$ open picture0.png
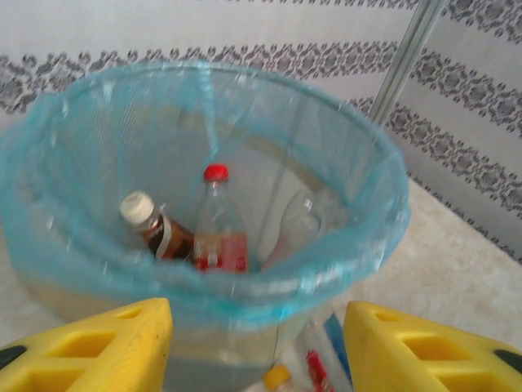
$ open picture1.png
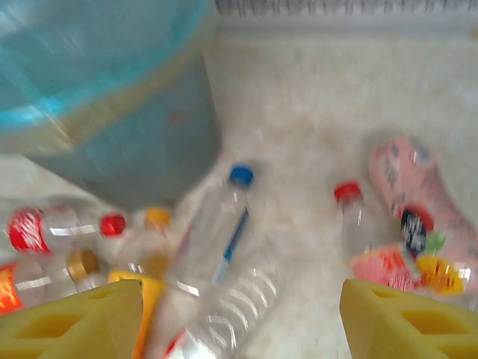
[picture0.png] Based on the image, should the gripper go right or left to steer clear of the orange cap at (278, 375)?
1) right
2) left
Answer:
2
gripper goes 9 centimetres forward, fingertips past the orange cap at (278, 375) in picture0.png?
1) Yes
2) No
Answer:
2
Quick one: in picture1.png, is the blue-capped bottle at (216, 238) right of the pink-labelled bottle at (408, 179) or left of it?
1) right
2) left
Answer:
2
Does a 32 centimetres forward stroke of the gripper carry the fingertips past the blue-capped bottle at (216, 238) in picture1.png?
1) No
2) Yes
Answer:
2
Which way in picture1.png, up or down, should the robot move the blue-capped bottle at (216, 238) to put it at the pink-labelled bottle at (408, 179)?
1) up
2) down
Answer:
1
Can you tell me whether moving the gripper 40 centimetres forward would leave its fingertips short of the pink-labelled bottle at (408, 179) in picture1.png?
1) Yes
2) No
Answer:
2
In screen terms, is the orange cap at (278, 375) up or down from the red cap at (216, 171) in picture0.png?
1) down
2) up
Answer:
1
